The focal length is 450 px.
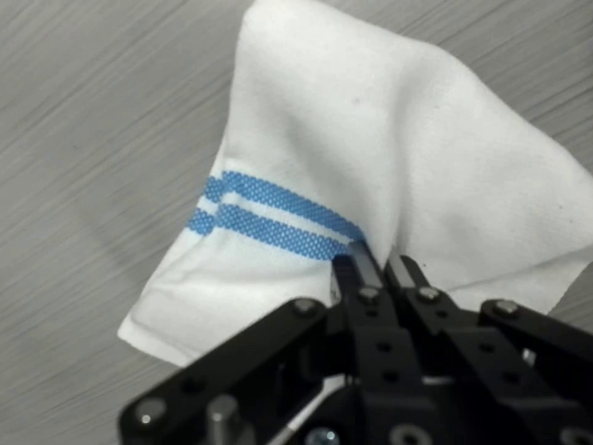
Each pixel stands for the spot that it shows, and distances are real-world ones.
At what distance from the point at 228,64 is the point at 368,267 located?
3.74 inches

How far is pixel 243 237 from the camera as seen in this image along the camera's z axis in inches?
6.88

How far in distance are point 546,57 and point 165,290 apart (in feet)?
0.547

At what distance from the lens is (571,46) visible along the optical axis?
156mm

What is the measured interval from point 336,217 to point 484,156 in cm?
5.2

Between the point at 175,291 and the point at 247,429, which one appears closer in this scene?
the point at 247,429

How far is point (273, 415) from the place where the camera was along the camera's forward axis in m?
0.106

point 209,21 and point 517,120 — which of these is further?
point 209,21

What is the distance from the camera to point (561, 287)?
0.546ft

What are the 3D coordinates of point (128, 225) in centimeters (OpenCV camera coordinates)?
(-7.8, 0.1, 20.9)

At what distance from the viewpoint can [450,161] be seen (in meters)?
0.149

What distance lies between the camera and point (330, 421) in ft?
0.285

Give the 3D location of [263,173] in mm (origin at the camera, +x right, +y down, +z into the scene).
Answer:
(-12, -18, 165)

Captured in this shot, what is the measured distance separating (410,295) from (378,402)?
0.055 metres

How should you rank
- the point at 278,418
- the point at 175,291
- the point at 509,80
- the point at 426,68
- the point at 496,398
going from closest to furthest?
the point at 496,398 < the point at 278,418 < the point at 426,68 < the point at 509,80 < the point at 175,291

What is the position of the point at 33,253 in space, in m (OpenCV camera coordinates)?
(-0.131, 0.015, 0.223)

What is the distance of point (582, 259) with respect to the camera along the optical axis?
0.522ft

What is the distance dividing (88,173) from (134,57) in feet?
0.187

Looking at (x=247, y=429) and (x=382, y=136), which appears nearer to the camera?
(x=247, y=429)

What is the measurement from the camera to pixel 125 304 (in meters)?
0.225

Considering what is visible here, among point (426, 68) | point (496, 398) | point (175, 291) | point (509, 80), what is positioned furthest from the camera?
point (175, 291)

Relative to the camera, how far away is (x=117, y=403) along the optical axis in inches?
9.86
